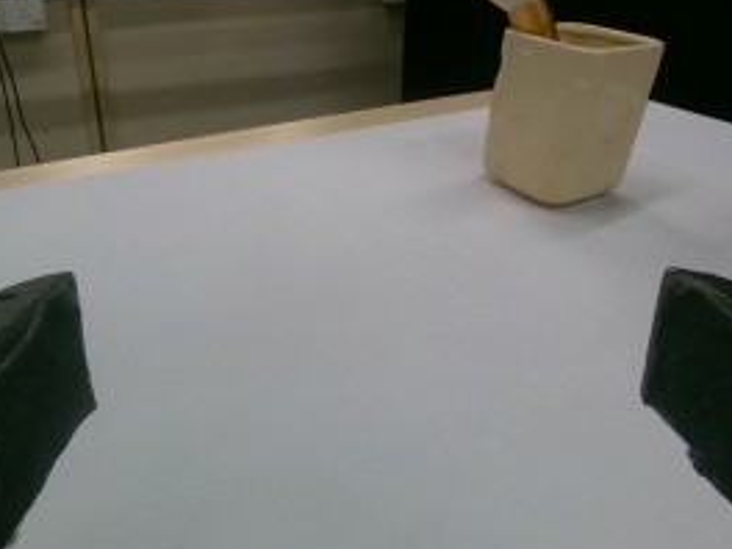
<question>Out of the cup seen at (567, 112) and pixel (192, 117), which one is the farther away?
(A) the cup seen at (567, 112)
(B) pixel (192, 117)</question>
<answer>(B)</answer>
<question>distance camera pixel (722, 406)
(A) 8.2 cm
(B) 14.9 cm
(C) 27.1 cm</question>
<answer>(A)</answer>
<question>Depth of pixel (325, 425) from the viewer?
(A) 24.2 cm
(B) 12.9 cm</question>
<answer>(A)</answer>
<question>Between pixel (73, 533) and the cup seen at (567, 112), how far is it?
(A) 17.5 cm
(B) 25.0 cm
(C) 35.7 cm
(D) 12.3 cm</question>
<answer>(C)</answer>
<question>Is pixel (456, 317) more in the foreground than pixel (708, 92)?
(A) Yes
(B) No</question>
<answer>(A)</answer>
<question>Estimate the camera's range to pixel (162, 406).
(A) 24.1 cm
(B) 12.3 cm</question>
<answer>(A)</answer>
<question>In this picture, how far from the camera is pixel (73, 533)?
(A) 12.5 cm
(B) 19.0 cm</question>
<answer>(B)</answer>
